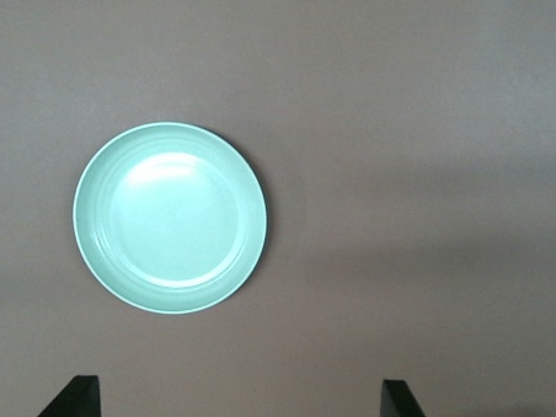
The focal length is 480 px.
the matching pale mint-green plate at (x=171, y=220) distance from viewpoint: 51.0 cm
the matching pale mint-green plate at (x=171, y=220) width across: 19.8 cm
